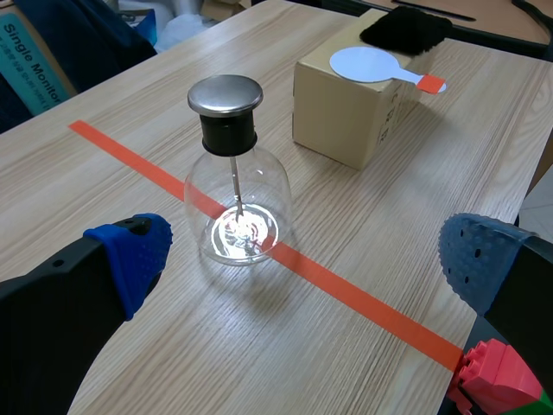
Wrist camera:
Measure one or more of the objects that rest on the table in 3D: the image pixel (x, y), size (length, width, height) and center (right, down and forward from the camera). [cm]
1. clear glass bottle: [238, 195], [8.0, 5.9, 15.4], [-3.2, -1.3, 27.0] cm

